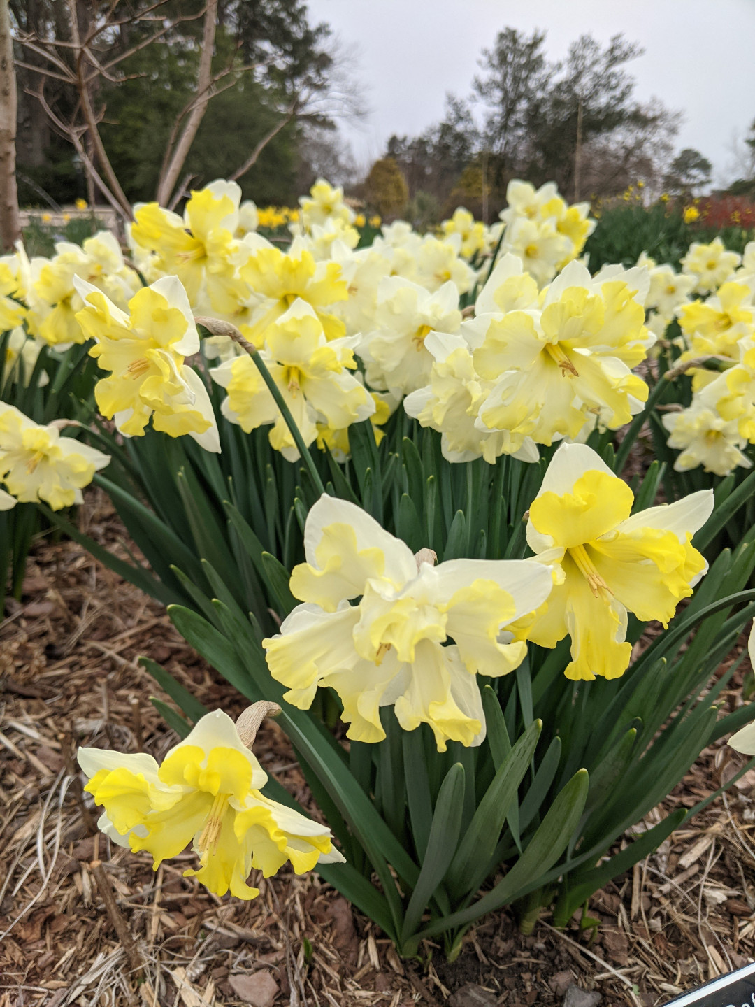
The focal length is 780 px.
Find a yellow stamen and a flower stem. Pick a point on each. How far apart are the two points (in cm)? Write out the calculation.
Yellow stamen: at (212, 825), depth ≈ 24.3 cm
Flower stem: at (272, 389), depth ≈ 37.4 cm
Difference in the image plane ≈ 15.5 cm
Depth difference = 37.4 - 24.3 = 13.1 cm
Distance = √(difference in the image plane² + depth difference²) = √(15.5² + 13.1²) = 20.3 cm
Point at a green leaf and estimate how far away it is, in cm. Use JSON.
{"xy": [526, 862], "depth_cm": 30.9}
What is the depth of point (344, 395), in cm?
41.2
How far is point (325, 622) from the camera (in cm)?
24.6
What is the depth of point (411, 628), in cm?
22.4
